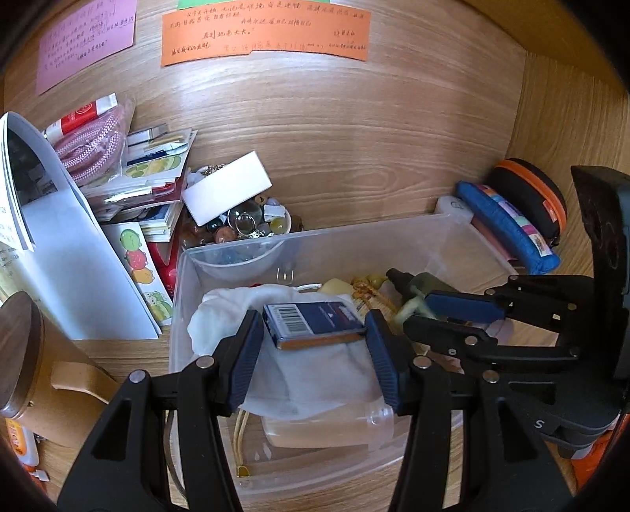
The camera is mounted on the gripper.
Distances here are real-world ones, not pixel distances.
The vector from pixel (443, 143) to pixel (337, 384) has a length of 33.8 cm.
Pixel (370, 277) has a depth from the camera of 22.9 cm.
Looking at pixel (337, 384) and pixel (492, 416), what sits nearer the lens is pixel (492, 416).
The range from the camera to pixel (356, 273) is 22.9 cm.
